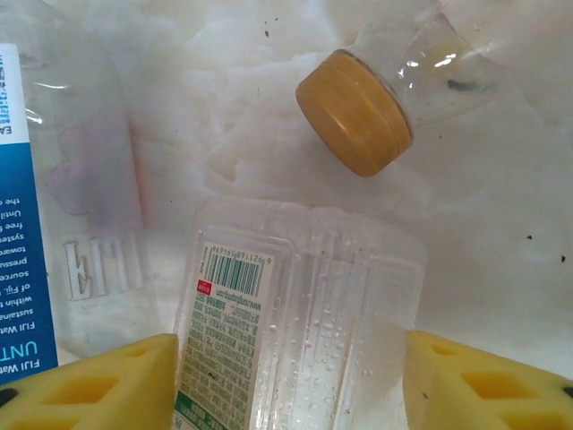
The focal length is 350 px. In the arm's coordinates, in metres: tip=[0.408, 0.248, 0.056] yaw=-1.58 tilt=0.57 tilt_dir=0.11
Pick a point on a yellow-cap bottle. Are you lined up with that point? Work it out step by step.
Yellow-cap bottle: at (354, 112)
Spot straight below the gripper: (289, 351)
Error right in the image ≈ 0.019 m
Error up in the image ≈ 0.067 m
Image right, in the arm's axes = (cos(yaw), sin(yaw)) = (cos(-1.58), sin(-1.58)) = (-0.009, -1.000)
Image up, in the arm's axes = (-sin(yaw), cos(yaw)) = (1.000, -0.009)
Move = error right × image right + error up × image up = 0.019 × (-0.009, -1.000) + 0.067 × (1.000, -0.009) = (0.067, -0.020) m
Goal = tip + move = (0.408, 0.248) + (0.067, -0.020) = (0.475, 0.228) m
Length of the move = √(0.067² + (-0.020)²) = 0.070 m
Lined up (within 0.02 m)? 0.070 ≥ 0.02, so no
